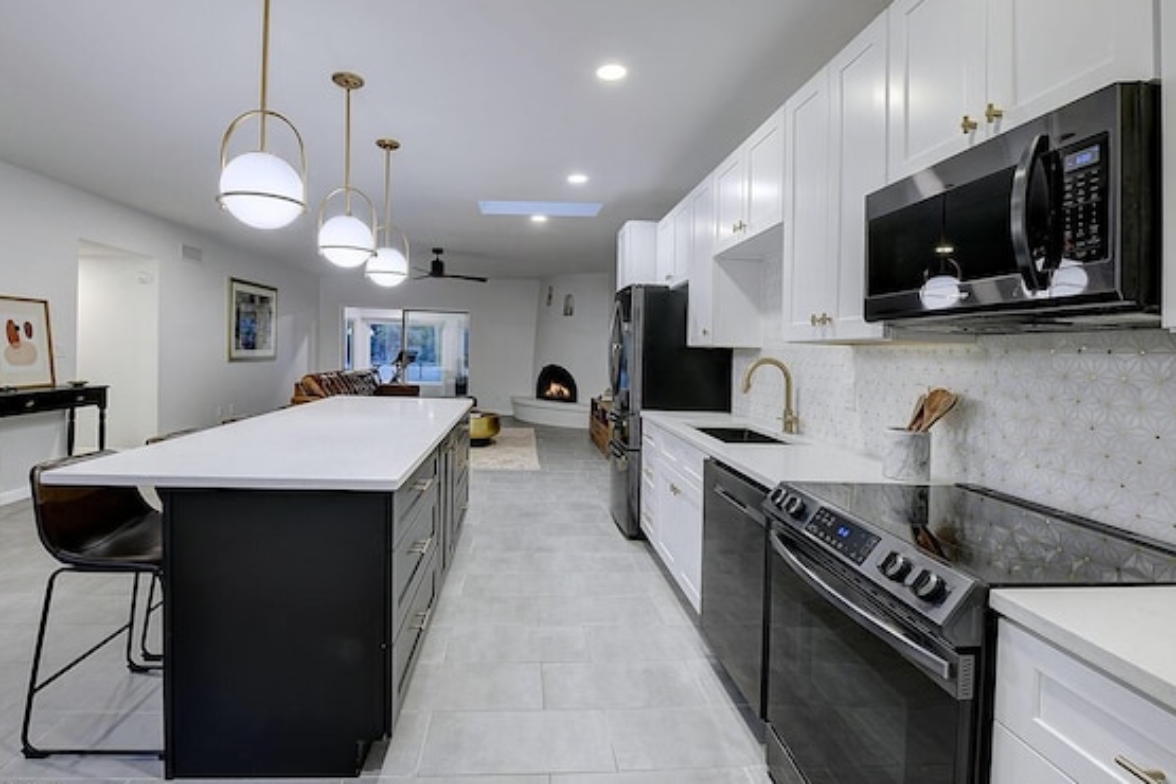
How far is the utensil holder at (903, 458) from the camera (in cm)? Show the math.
Edge pixels: (905, 428), (905, 483)
Physical size ≈ 17.5 cm
Apparent size = 483 − 428 = 55 px
Focal length ≈ 600 px
Depth = focal length × physical size ÷ apparent size = 600 × 17.5 ÷ 55 = 190.9 cm
